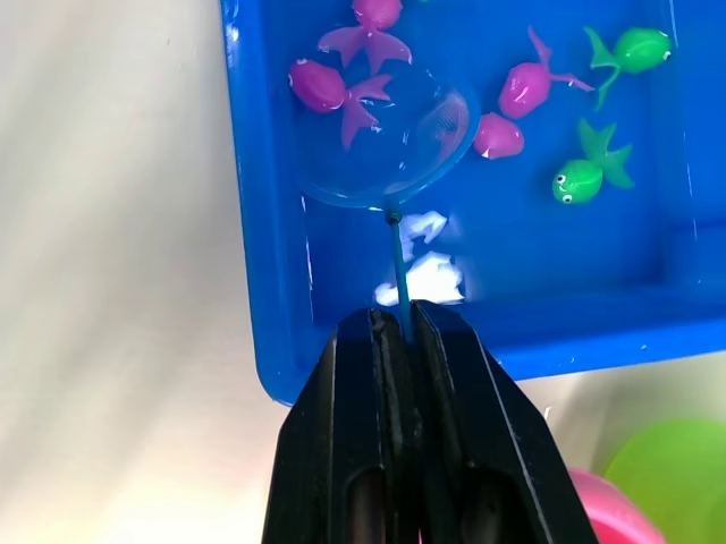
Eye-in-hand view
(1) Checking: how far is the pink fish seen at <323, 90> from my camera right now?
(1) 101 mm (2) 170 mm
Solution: 2
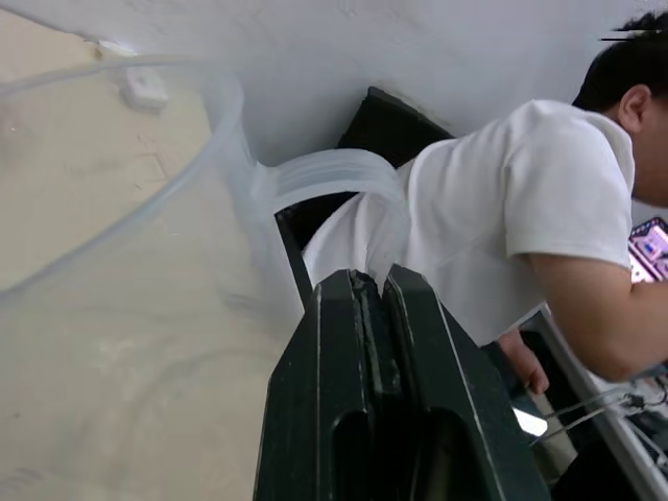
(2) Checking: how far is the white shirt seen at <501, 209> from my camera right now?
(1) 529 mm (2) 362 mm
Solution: 1
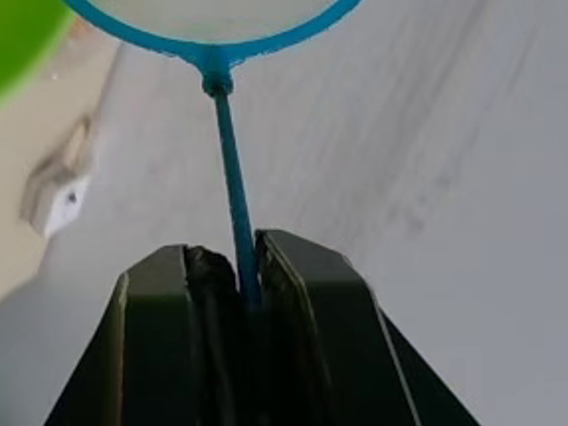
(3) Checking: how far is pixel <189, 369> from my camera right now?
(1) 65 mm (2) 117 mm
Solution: 1
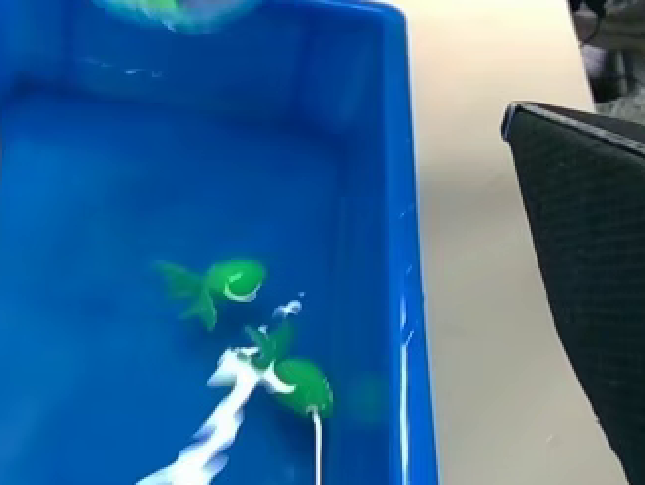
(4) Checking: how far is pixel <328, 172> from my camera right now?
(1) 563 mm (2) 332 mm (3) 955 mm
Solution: 2
